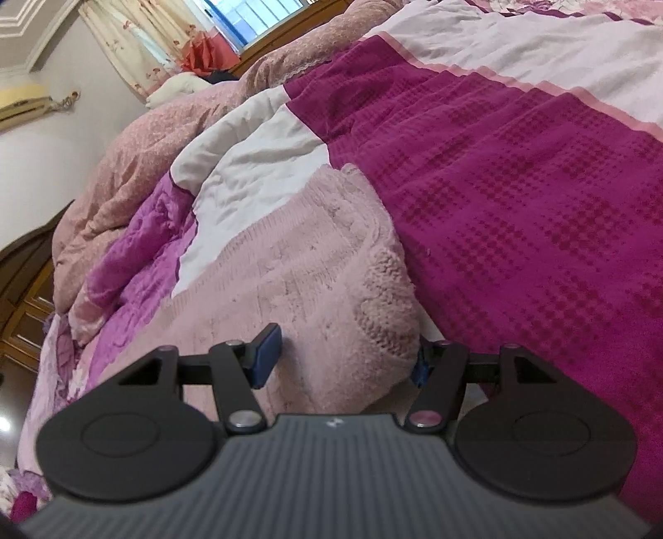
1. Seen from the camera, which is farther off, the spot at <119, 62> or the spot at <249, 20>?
The spot at <249, 20>
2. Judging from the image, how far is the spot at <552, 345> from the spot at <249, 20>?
300.0 cm
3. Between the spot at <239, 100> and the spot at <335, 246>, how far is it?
54.8 cm
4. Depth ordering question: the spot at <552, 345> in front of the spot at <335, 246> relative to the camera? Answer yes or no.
Yes
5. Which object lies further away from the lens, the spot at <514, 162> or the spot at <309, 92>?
The spot at <309, 92>
